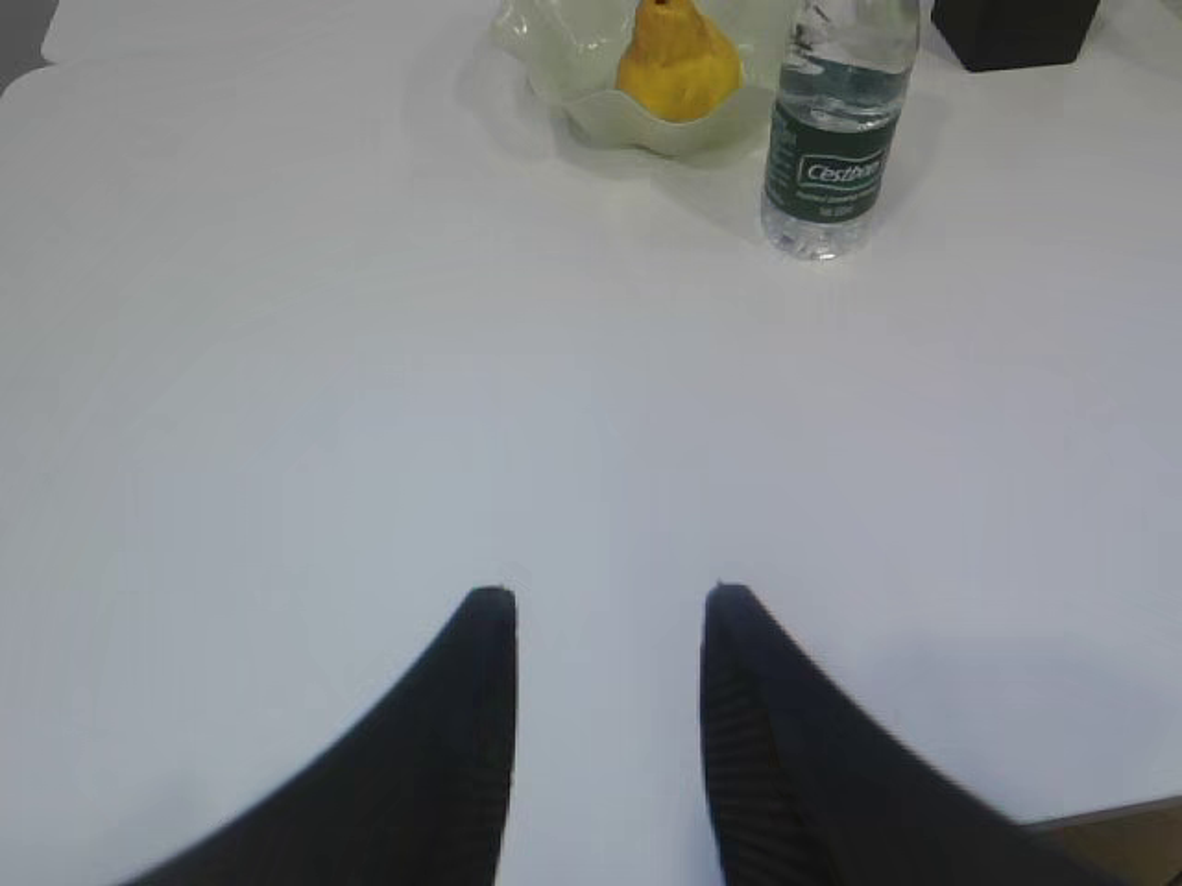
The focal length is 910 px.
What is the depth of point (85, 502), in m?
0.408
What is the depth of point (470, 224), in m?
0.520
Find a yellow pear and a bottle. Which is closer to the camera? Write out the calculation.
Yellow pear: at (678, 65), depth ≈ 51.4 cm
Bottle: at (852, 47), depth ≈ 40.0 cm
Comparison: 40.0 < 51.4
Answer: bottle
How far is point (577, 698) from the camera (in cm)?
34.3
